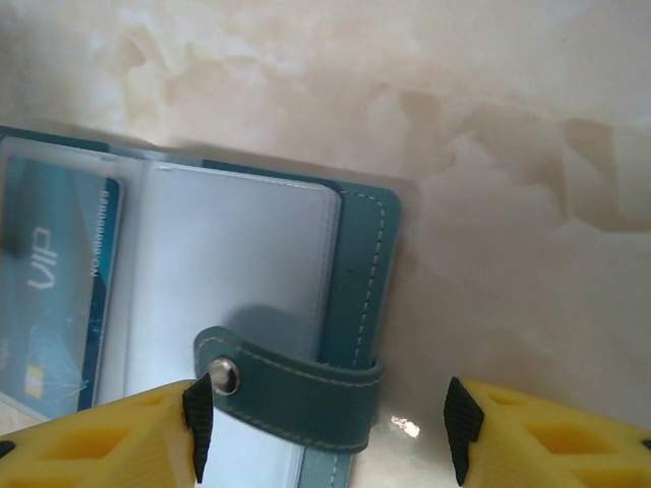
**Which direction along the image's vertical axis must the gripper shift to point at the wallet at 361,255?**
up

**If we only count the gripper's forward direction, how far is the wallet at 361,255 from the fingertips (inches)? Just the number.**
0.7

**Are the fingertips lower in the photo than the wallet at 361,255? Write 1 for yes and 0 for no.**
1

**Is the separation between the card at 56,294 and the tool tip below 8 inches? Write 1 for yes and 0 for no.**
1

